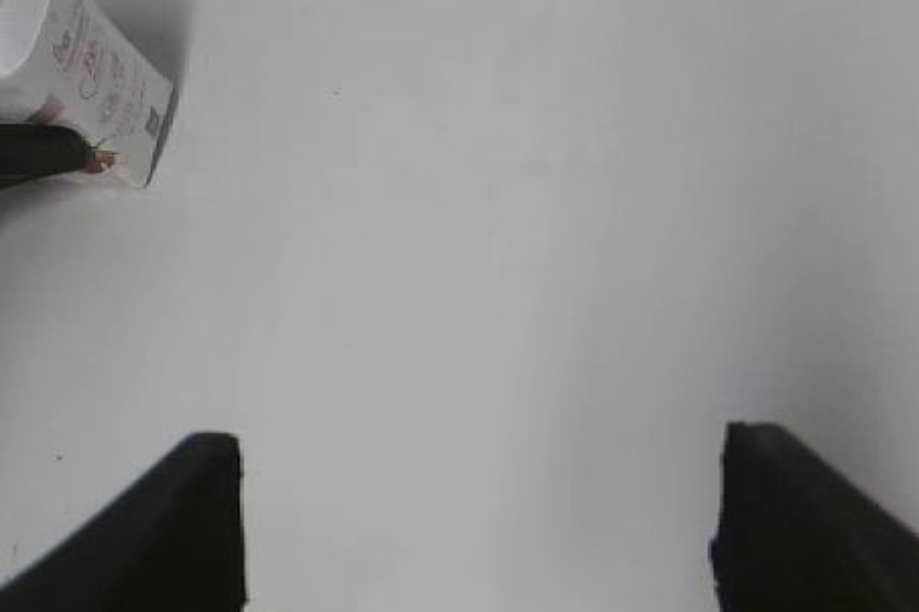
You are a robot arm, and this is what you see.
(1) Which ways, and how much each, should the gripper shift so its fingertips land on the bottle at pixel <33, 45>? Use cm. Return JSON. Count right and down and forward as positive.
Solution: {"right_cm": -15.6, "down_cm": -0.5, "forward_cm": 26.9}
